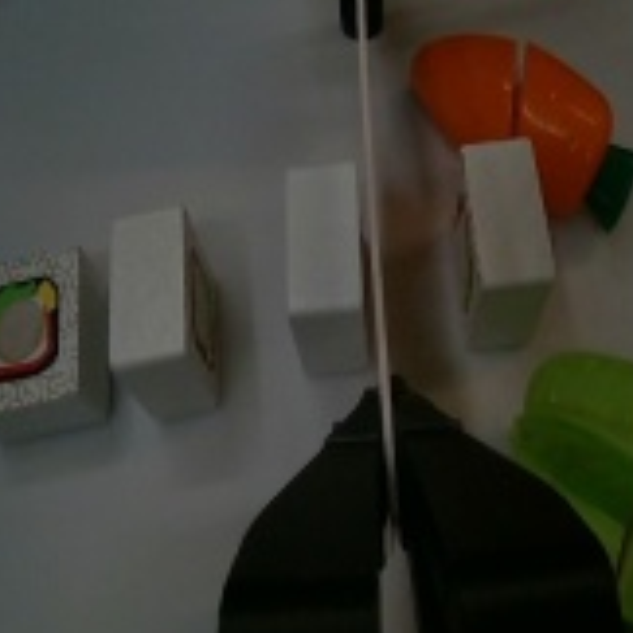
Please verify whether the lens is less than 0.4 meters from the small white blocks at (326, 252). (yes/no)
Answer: yes
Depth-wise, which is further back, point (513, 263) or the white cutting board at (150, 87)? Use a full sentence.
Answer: Given point (513, 263) and the white cutting board at (150, 87), the farther one from the lens is the white cutting board at (150, 87).
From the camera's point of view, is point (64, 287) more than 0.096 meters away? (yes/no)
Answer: yes
